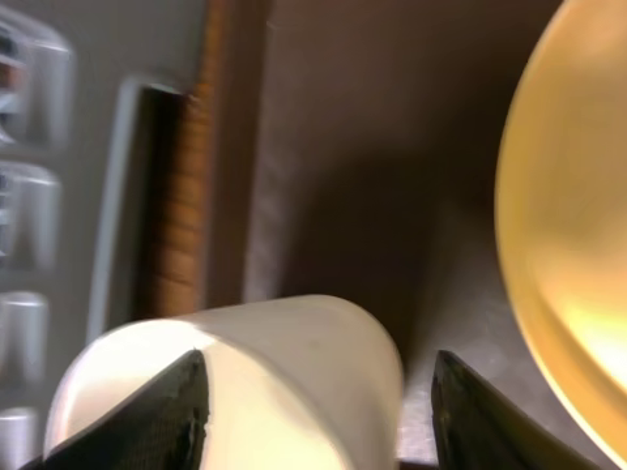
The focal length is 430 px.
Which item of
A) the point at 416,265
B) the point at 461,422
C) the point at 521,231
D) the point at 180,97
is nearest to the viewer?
the point at 461,422

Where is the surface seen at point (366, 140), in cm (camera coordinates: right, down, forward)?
(1.9, -3.4, 15.3)

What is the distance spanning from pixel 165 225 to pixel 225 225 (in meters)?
0.030

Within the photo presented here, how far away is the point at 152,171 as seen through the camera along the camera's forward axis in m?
0.179

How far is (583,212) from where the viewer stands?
0.129 meters

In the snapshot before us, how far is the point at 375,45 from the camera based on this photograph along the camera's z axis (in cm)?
15.0

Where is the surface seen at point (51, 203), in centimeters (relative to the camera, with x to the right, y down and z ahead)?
(-8.3, -1.0, 13.4)

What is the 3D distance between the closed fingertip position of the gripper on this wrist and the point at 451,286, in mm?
70

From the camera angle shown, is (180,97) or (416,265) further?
(180,97)

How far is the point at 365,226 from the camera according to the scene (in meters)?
0.154

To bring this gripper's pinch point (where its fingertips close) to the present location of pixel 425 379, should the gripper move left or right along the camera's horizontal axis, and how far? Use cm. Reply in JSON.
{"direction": "right", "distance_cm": 3.9}

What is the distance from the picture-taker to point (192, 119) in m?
0.179

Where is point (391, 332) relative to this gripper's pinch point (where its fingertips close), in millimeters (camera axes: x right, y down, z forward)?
(28, 0, 57)

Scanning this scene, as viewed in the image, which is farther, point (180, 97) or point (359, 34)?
point (180, 97)

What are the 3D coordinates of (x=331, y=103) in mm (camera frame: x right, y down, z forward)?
(7, -49, 157)

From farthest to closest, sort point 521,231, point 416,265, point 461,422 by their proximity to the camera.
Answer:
1. point 416,265
2. point 521,231
3. point 461,422

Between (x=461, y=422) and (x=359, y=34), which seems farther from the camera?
(x=359, y=34)

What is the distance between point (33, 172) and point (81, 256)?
0.108ft

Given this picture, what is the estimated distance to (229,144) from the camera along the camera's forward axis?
173mm

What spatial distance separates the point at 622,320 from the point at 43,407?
0.190 meters

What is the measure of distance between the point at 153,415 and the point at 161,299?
0.418 feet

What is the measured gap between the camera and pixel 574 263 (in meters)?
0.129

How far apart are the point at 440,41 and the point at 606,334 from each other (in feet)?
0.351

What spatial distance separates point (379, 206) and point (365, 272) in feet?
0.080

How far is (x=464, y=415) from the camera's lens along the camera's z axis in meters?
0.077

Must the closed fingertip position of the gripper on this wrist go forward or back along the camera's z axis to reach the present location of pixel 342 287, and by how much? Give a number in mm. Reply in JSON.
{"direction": "forward", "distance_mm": 63}

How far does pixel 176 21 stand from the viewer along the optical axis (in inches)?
6.41
